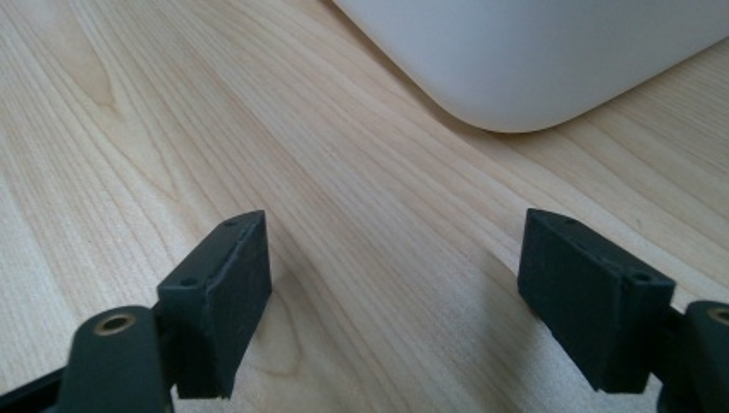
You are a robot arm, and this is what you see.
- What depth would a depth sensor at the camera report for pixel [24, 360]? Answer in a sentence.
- I'd say 9.5 centimeters.
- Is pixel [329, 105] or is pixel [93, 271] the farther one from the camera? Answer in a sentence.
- Pixel [329, 105], it's more distant.
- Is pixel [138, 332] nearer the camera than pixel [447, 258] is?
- Yes.
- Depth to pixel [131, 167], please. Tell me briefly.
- Somewhere near 12.5 centimeters.
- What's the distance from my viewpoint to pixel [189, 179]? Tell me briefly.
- Estimated at 12.3 centimeters.
